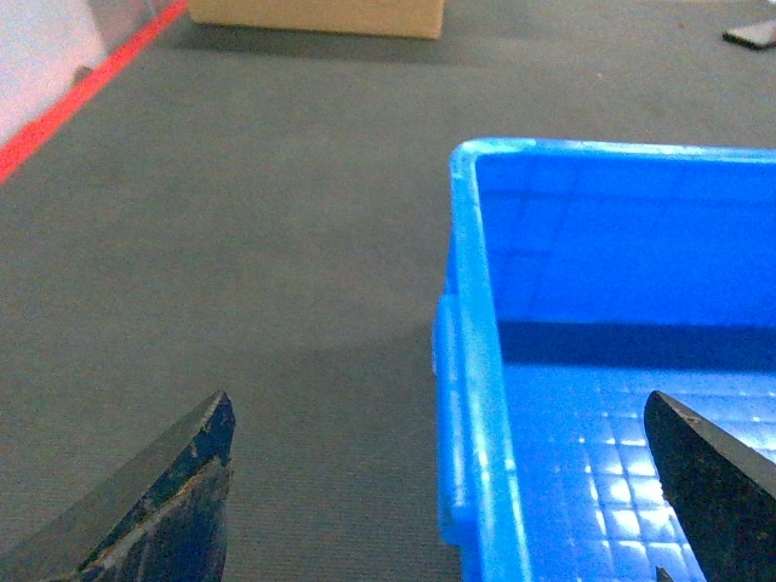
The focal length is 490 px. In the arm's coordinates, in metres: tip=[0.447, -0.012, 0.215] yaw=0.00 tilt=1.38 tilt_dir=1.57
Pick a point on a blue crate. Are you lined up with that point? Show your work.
Blue crate: at (612, 266)
Going straight down, the gripper lands: below the picture
Offset right in the picture ≈ 0.149 m
Offset up in the picture ≈ 0.222 m
Picture right, in the arm's axes = (cos(yaw), sin(yaw)) = (cos(0.00), sin(0.00)) = (1.000, 0.000)
Picture up, in the arm's axes = (-sin(yaw), cos(yaw)) = (0.000, 1.000)
Move = offset right × picture right + offset up × picture up = 0.149 × (1.000, 0.000) + 0.222 × (0.000, 1.000) = (0.149, 0.222) m
New position = tip + move = (0.447, -0.012) + (0.149, 0.222) = (0.596, 0.210) m
Distance to move = √(0.149² + 0.222²) = 0.267 m
Lined up (within 0.02 m)? 0.267 ≥ 0.02, so no
